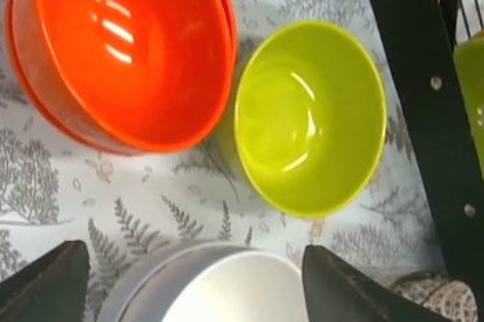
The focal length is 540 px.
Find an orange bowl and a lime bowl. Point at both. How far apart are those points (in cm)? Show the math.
Orange bowl: at (121, 32), depth ≈ 26.2 cm
Lime bowl: at (305, 119), depth ≈ 35.7 cm
Difference across the image ≈ 11.2 cm
Depth difference = 35.7 − 26.2 = 9.5 cm
Straight-line distance = √(difference across the image² + depth difference²) = √(11.2² + 9.5²) = 14.7 cm
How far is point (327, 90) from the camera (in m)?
0.349
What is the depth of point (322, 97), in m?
0.352
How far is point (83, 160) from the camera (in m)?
0.299
